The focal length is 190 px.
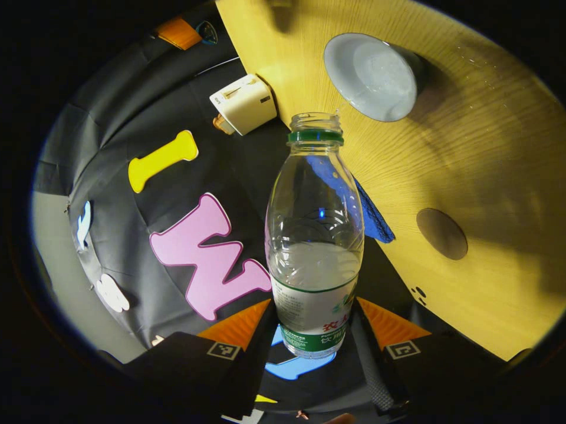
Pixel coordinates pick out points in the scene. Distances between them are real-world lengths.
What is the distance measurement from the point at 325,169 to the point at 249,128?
0.58 m

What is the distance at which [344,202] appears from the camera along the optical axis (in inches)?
3.80

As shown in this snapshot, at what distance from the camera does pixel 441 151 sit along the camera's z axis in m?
0.13

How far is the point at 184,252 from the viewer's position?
525mm

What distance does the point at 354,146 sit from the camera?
311 mm

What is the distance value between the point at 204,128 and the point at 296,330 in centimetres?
74.0

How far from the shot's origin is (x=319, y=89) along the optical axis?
0.876ft

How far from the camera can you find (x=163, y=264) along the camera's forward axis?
1.716 feet

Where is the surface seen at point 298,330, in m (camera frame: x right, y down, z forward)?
(0.006, 0.096, 0.113)

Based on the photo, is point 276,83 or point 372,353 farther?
point 276,83

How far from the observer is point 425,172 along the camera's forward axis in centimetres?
17.3

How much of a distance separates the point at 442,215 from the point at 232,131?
0.65 meters

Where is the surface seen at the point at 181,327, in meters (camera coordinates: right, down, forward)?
(-0.401, 0.459, 0.492)

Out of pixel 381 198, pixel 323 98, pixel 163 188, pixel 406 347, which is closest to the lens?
pixel 406 347

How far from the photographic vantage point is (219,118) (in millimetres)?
553

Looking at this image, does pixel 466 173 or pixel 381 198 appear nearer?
pixel 466 173

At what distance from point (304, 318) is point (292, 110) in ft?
1.73
